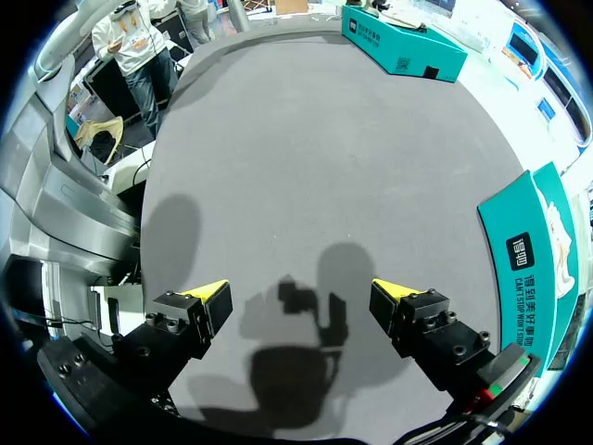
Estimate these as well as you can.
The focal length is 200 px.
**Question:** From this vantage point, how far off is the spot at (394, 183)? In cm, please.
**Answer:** 28 cm.

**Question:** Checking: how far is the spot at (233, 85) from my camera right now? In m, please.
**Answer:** 0.40 m.

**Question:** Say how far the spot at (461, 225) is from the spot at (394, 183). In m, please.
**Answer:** 0.14 m.

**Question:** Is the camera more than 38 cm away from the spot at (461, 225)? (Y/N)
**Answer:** N.

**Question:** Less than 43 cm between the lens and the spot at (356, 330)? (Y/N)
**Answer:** Y.

